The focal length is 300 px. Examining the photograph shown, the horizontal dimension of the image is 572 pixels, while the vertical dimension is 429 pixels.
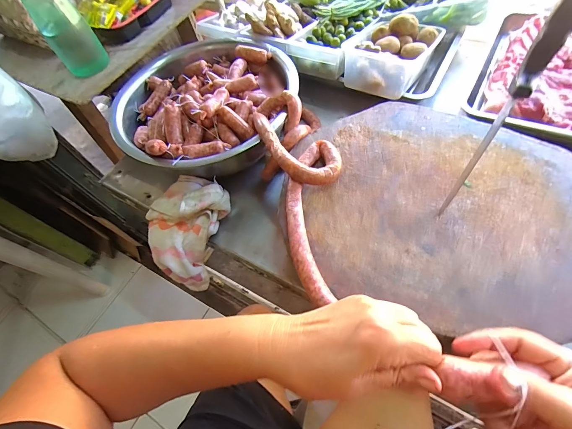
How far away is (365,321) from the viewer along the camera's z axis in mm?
215

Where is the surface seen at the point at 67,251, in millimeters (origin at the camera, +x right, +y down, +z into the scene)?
(-835, 140, 1145)

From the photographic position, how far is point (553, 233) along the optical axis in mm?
398

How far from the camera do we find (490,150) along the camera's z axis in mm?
475

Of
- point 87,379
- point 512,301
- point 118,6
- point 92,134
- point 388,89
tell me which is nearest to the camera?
point 87,379

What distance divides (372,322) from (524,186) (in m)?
0.384

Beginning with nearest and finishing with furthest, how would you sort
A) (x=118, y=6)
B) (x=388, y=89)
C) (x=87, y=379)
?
(x=87, y=379) → (x=388, y=89) → (x=118, y=6)

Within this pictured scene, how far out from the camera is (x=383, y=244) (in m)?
0.419

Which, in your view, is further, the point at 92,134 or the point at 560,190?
the point at 92,134

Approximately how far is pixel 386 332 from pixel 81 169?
1107 mm

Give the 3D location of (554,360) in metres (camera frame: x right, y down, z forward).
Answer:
(0.198, 0.108, 0.222)

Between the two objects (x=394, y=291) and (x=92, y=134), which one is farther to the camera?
(x=92, y=134)

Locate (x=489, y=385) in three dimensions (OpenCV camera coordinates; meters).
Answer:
(0.139, 0.118, 0.206)

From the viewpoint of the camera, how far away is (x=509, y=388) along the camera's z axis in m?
0.201

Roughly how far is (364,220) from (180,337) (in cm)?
29.4

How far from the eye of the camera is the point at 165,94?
2.144 feet

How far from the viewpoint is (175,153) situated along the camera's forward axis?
0.535 m

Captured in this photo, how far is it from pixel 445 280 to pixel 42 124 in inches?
33.71

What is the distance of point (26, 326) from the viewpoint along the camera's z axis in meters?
1.271

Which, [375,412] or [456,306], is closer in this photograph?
[456,306]

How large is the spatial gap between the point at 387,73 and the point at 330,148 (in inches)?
8.94

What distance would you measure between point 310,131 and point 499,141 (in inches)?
12.16

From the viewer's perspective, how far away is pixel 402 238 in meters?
0.419
